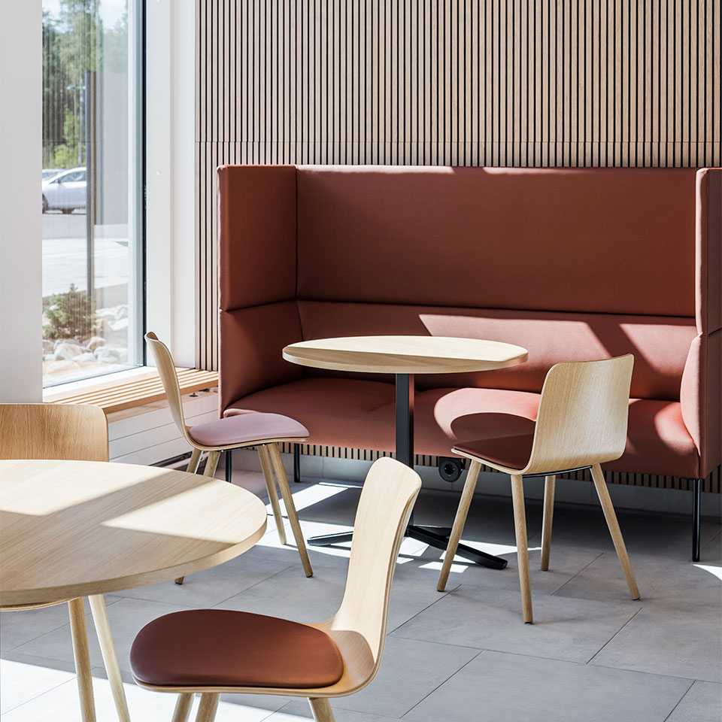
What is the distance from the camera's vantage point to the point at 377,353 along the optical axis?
4391 mm

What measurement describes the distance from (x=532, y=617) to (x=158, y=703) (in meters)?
1.38

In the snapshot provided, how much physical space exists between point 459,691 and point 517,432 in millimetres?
1780

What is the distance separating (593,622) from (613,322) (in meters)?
1.86

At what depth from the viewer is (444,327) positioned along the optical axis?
5.66 m

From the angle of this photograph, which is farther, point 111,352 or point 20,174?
point 111,352

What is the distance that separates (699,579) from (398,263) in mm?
2289

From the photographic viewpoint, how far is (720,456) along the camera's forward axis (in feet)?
16.2

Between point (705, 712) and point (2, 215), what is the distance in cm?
330

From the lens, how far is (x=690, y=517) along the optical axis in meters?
5.27

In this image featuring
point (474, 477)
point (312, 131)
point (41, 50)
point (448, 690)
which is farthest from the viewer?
point (312, 131)

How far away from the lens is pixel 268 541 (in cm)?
484

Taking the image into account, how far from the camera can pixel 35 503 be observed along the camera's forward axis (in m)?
2.21

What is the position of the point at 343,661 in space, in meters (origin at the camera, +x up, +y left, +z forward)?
(-0.57, 0.03, 2.10)

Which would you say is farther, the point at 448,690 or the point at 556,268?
the point at 556,268

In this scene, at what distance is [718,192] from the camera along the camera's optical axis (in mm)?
4863

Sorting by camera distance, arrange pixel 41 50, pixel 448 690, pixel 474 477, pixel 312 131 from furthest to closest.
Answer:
pixel 312 131 → pixel 41 50 → pixel 474 477 → pixel 448 690

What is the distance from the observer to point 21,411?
2.99 meters

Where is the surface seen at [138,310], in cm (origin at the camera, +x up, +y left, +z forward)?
(29, 130, 640)

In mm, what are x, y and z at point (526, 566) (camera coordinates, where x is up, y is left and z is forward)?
(-714, -575, 3811)

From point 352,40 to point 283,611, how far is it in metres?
3.29

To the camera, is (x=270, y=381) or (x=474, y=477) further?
(x=270, y=381)

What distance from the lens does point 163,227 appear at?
252 inches
